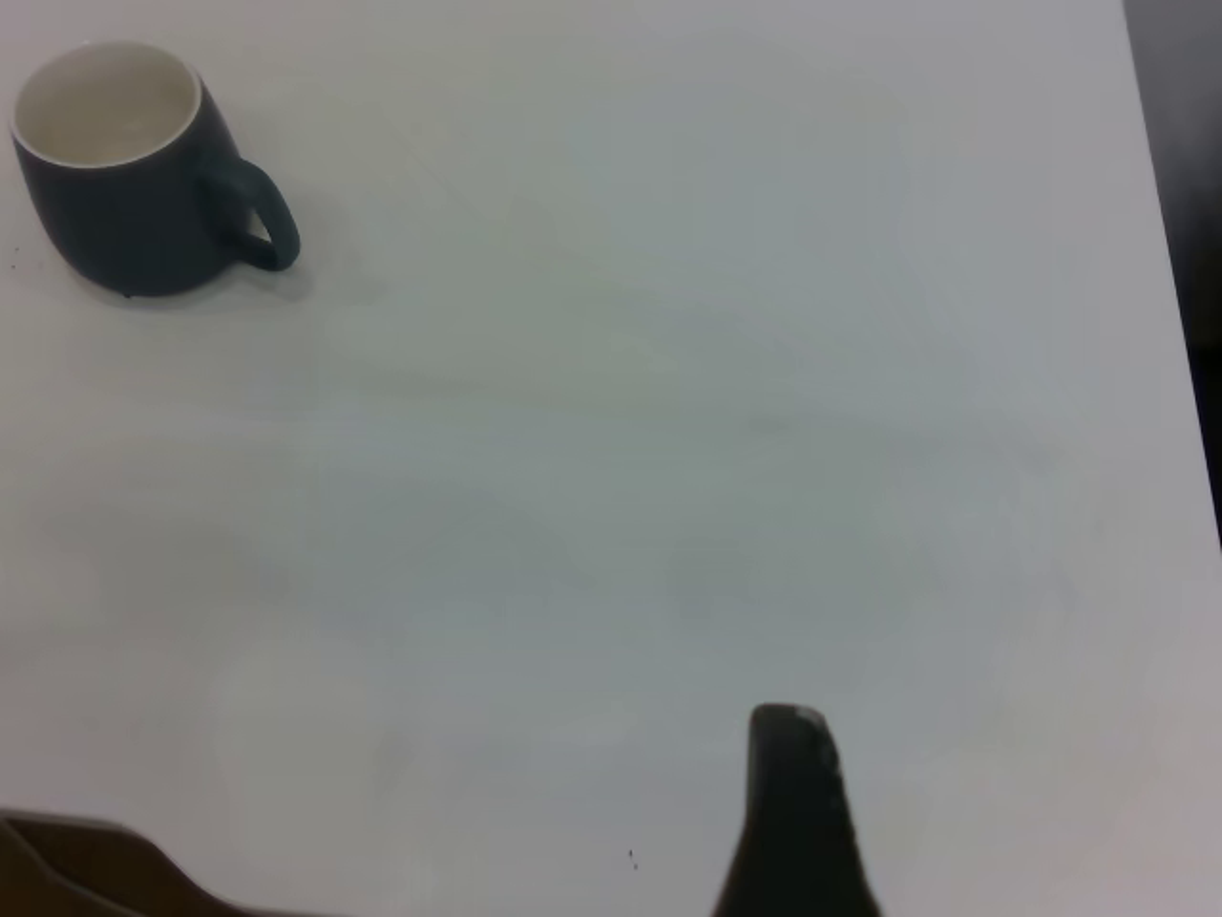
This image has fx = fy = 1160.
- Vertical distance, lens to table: 46.3 centimetres
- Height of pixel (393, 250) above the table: 0.0 centimetres
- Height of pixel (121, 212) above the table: 6.5 centimetres
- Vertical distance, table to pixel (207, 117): 8.3 centimetres
